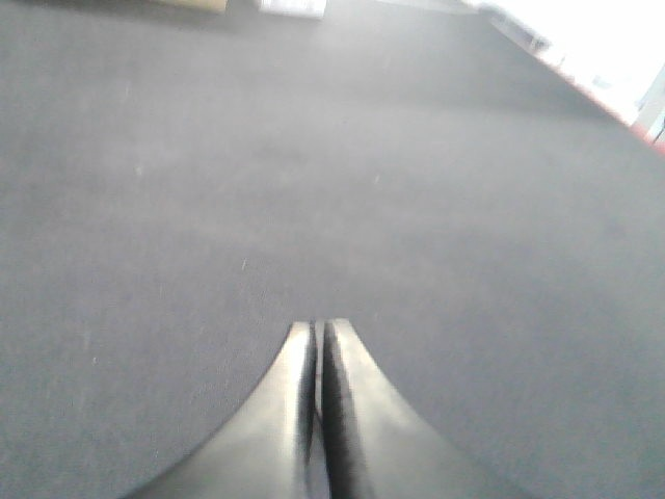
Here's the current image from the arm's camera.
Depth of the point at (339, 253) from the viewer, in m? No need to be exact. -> 0.51m
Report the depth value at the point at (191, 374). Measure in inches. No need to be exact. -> 14in
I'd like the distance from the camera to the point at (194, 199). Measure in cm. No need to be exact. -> 52cm
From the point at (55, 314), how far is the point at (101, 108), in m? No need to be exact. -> 0.32m
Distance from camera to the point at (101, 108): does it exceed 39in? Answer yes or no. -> No
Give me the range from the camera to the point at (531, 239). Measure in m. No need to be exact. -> 0.61m
